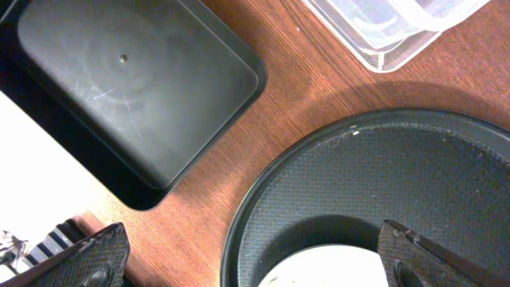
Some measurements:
Q: Give me the depth of the round tray near (404,166).
A: The round tray near (404,166) appears at a camera distance of 10.4 in.
Q: For the black tray near (144,66), what's the left/right correction for the gripper?
A: The left/right displacement of the black tray near (144,66) relative to the tool tip is 4.6 in to the left.
Q: the depth at the black tray near (144,66)?
A: The camera is separated from the black tray near (144,66) by 10.6 in.
Q: From the wrist camera, does the round tray near (404,166) show up left or right of the gripper?
A: Relative to my fingers, the round tray near (404,166) is on my right.
